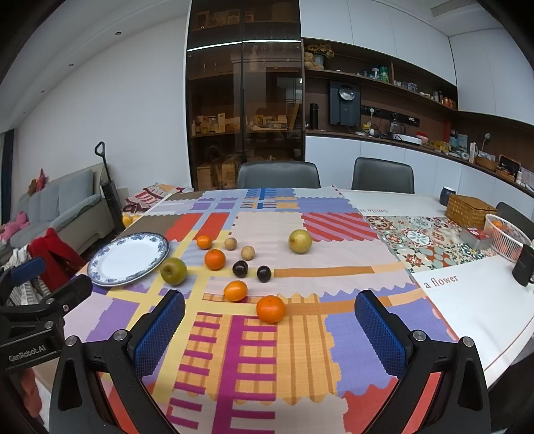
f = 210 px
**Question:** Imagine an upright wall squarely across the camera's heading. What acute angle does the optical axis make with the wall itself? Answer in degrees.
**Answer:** 66°

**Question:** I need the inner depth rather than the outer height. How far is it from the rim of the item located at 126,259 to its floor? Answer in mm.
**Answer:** 11 millimetres

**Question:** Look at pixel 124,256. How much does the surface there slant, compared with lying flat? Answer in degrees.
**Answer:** 2°

